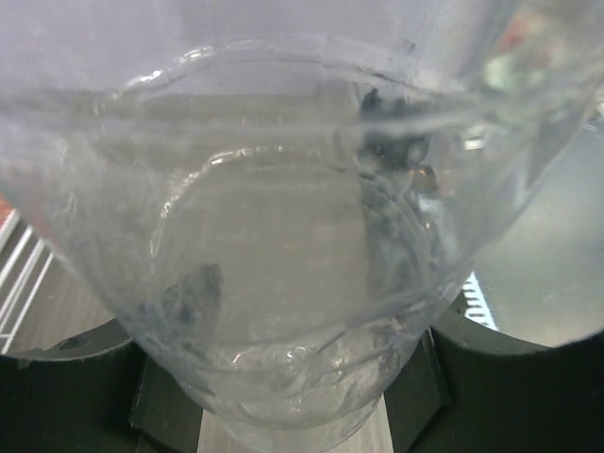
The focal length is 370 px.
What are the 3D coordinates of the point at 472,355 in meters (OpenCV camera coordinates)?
(0.029, 0.022, 0.063)

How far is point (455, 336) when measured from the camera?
7.8cm

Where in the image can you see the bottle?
(283, 235)

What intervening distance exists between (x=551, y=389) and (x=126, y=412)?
0.070 meters

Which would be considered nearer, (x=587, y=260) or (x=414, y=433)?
(x=414, y=433)

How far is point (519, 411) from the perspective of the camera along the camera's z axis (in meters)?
0.055

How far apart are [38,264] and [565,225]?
0.695 m

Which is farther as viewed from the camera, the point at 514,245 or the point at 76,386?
the point at 514,245

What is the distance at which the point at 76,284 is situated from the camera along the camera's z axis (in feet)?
1.396

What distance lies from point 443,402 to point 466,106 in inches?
10.57

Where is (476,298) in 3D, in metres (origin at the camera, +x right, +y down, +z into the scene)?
(0.205, 0.083, 0.437)

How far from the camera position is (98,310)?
407mm

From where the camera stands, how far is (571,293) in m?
0.448

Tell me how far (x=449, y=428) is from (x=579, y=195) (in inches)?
24.91

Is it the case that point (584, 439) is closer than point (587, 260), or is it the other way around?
point (584, 439)

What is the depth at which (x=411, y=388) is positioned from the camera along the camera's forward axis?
0.315 ft

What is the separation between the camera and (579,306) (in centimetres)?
43.7

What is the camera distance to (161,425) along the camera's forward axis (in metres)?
0.085
